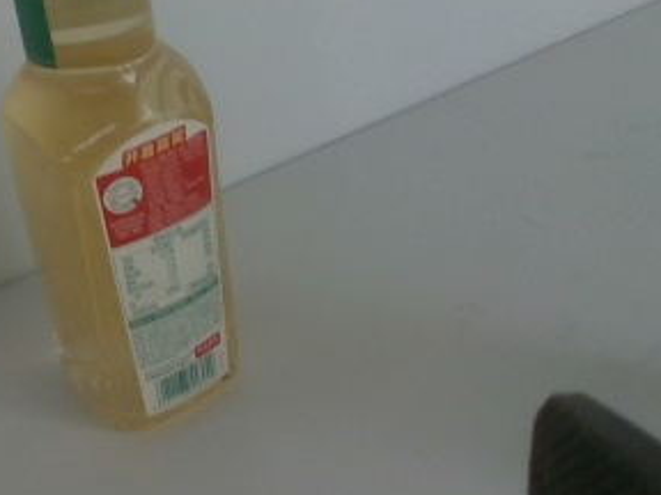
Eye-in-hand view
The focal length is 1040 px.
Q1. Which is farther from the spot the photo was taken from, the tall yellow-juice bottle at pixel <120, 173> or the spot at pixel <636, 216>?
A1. the spot at pixel <636, 216>

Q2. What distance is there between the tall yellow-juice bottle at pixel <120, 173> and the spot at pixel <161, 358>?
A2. 8.2 cm

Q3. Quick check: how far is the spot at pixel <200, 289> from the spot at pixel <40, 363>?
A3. 9.9 cm

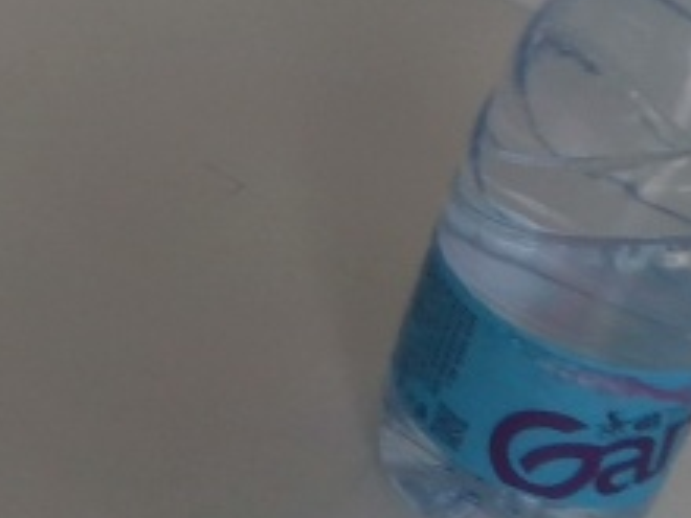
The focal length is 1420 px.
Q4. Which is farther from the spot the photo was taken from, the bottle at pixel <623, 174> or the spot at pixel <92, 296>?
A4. the spot at pixel <92, 296>

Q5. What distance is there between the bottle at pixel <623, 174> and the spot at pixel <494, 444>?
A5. 6.4 cm

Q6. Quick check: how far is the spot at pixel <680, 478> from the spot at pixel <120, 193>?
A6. 17.1 cm

